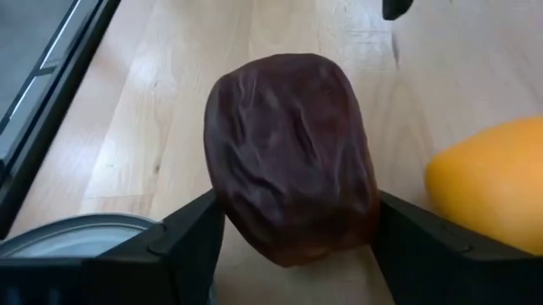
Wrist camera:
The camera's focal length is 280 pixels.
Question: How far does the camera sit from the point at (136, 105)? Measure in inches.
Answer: Seen from the camera, the point at (136, 105) lies at a depth of 6.9 in.

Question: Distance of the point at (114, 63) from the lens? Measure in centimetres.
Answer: The camera is separated from the point at (114, 63) by 20.1 cm.

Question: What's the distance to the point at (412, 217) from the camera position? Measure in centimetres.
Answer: Relative to the camera, the point at (412, 217) sits at a depth of 7.7 cm.

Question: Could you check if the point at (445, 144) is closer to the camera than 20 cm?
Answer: yep

